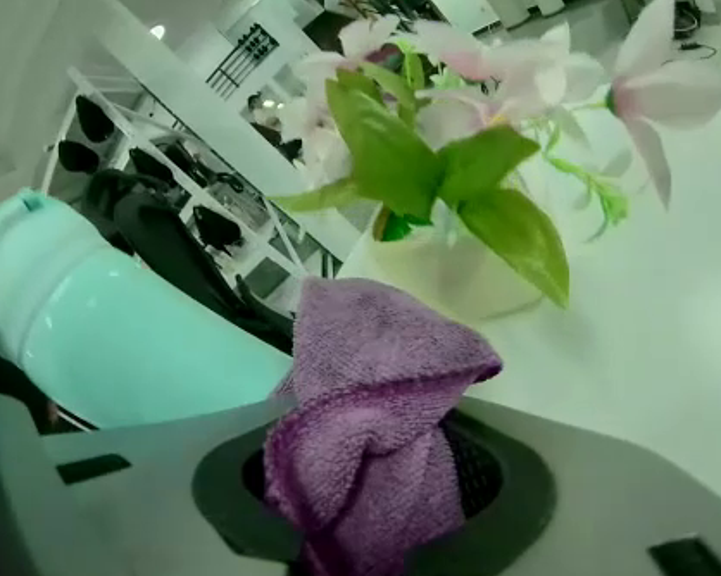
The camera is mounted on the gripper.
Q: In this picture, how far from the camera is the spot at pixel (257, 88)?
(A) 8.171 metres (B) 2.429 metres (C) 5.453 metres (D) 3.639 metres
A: C
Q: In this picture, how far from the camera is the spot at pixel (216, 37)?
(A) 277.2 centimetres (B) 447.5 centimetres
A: B
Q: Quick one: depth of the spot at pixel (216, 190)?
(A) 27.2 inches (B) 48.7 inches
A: B
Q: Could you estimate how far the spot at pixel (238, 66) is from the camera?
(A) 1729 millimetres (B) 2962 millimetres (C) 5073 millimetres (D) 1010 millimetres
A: C
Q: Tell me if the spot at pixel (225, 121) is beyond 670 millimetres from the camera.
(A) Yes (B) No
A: A
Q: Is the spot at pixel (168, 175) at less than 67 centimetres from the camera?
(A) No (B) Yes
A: A
